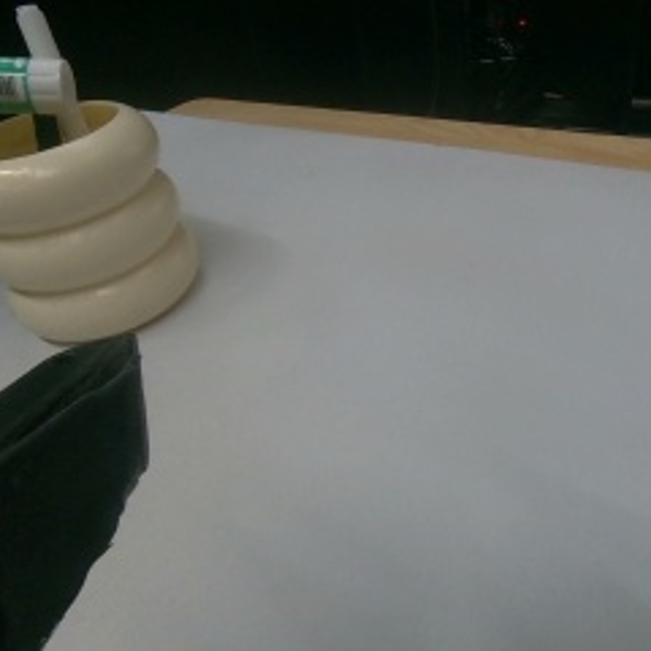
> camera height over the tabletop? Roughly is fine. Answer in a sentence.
The lens's height over the tabletop is 18 centimetres.
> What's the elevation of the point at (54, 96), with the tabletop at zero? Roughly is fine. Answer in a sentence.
Relative to the tabletop, the height of the point at (54, 96) is 11 centimetres.
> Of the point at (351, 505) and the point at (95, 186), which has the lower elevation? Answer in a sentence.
The one that's lower is the point at (351, 505).
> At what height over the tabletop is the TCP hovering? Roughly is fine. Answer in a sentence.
The tool tip's height over the tabletop is 10 centimetres.
